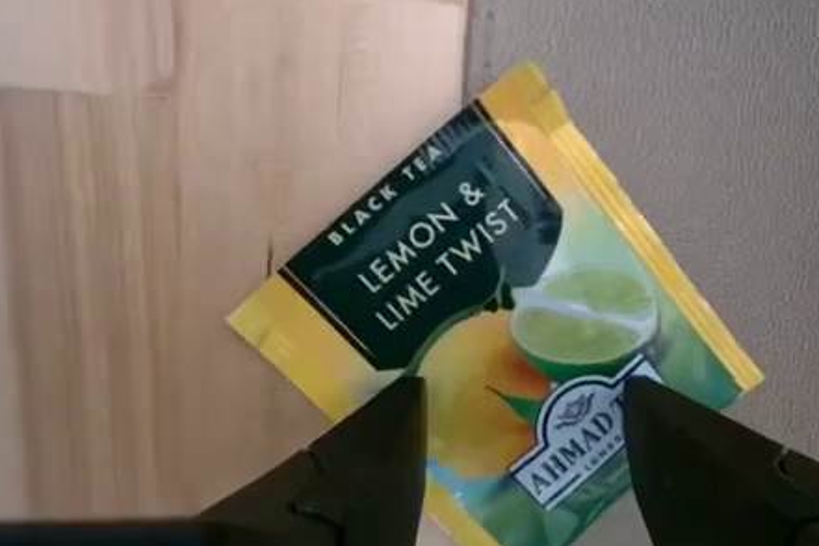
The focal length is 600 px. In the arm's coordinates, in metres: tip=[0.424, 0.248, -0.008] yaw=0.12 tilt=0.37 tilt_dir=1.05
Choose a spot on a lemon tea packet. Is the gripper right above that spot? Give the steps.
Lemon tea packet: pixel (491, 279)
Spot straight below the gripper: (528, 407)
Gap right in the picture ~ -0.009 m
Gap up in the picture ~ 0.023 m
Picture right, in the arm's axes = (cos(yaw), sin(yaw)) = (cos(0.12), sin(0.12)) = (0.993, 0.120)
Picture up, in the arm's axes = (-sin(yaw), cos(yaw)) = (-0.120, 0.993)
Move = gap right * picture right + gap up * picture up = -0.009 * (0.993, 0.120) + 0.023 * (-0.120, 0.993) = (-0.012, 0.022) m
Goal = tip + move = (0.424, 0.248) + (-0.012, 0.022) = (0.412, 0.270) m
Length of the move = sqrt((-0.012)**2 + 0.022**2) = 0.025 m
Lined up (within 0.02 m)? 0.025 >= 0.02, so no
